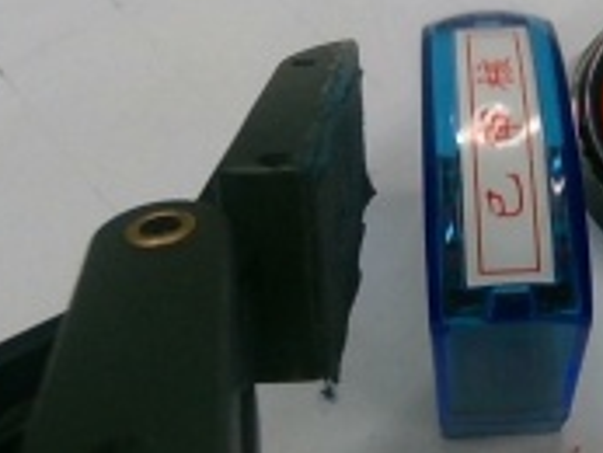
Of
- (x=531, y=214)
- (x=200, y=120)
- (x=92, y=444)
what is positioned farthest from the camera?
(x=200, y=120)

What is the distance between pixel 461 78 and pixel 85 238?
0.09 metres

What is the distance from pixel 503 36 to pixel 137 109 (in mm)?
99

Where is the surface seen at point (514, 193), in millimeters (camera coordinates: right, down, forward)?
(25, -4, 87)

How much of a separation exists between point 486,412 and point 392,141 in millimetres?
65

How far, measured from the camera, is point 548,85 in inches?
3.64

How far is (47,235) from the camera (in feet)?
0.54

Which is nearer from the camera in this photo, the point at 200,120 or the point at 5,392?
the point at 5,392

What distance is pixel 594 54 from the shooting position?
0.485 ft

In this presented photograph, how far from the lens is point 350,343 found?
143mm

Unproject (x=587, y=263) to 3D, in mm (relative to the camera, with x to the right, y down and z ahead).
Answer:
(34, 5, 87)

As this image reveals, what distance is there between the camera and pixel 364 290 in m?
0.15

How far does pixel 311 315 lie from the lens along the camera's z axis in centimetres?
8.5

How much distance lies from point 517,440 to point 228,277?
0.08 meters

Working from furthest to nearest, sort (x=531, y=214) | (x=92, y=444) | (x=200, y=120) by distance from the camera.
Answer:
(x=200, y=120) > (x=531, y=214) > (x=92, y=444)

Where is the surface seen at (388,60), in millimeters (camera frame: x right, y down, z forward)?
(20, -38, 171)

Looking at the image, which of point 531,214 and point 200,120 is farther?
point 200,120

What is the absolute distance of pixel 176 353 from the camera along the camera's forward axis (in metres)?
0.07

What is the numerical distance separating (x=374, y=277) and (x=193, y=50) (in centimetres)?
7.2

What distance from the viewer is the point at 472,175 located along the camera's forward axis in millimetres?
88

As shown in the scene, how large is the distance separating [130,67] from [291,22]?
38 mm

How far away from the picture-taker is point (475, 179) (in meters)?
0.09

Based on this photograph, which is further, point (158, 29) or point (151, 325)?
point (158, 29)
